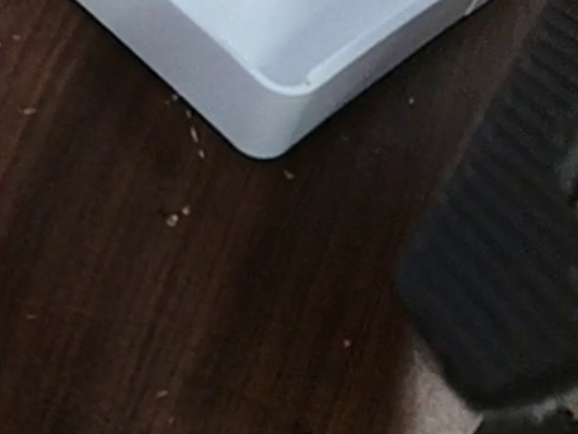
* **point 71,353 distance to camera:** 17.4 centimetres
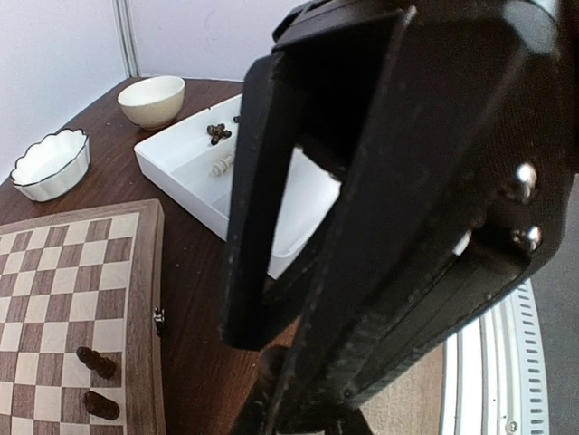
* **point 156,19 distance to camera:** 56.8 centimetres
